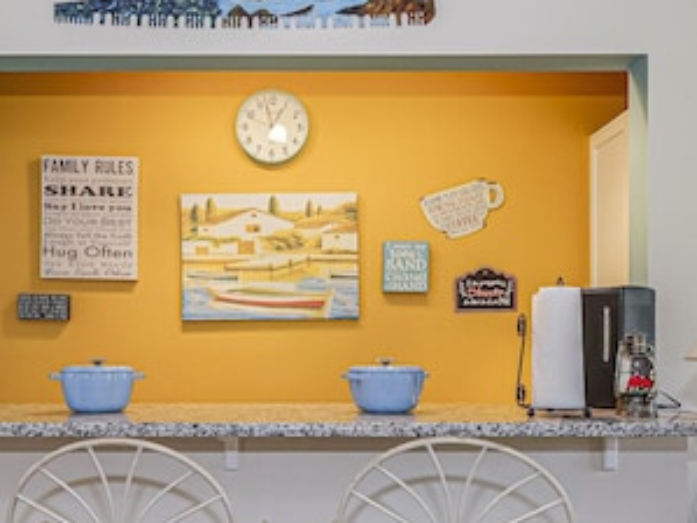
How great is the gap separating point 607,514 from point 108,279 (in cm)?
213

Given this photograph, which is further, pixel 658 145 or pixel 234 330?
pixel 234 330

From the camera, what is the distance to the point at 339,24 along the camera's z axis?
2.54 m

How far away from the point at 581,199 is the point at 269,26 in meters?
1.62

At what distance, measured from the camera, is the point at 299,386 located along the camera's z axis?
3.43 metres

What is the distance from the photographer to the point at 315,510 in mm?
2092

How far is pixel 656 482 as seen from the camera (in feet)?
7.10

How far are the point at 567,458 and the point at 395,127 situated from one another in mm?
1796

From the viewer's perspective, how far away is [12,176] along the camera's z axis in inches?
135

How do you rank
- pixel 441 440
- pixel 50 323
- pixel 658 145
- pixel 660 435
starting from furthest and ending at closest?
pixel 50 323
pixel 658 145
pixel 660 435
pixel 441 440

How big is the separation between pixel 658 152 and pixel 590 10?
450 mm

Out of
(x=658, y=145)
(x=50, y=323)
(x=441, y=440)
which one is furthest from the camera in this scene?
(x=50, y=323)

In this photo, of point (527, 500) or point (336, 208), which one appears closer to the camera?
point (527, 500)

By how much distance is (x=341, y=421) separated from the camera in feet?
6.25

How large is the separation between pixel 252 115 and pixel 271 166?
217 mm

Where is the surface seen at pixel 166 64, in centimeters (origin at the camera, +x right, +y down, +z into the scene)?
(-54, -57, 255)

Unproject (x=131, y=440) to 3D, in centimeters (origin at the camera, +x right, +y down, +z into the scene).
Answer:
(-45, 37, 170)

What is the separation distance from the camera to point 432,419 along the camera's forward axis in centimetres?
199

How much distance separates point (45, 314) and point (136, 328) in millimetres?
362

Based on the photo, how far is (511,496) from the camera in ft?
6.89

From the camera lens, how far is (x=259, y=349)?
344 centimetres

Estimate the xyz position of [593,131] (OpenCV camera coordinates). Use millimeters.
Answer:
(979, -506, 3604)
